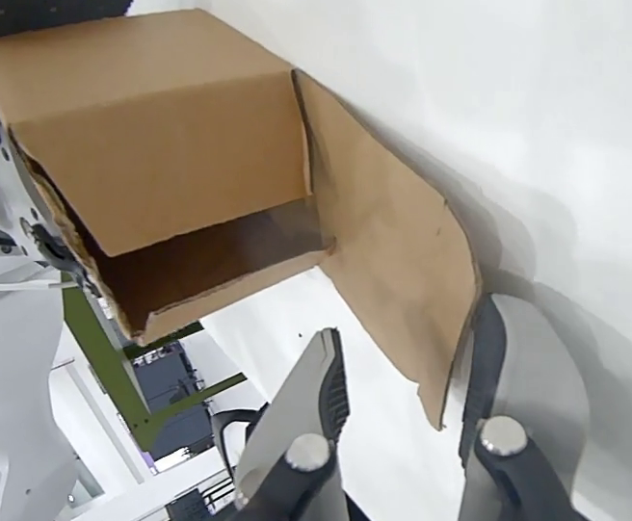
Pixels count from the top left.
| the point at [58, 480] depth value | 46.1 centimeters |
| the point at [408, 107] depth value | 11.9 centimeters |
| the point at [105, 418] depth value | 518.8 centimeters |
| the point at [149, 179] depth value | 14.5 centimeters |
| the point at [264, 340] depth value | 39.9 centimeters |
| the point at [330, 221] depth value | 16.7 centimeters |
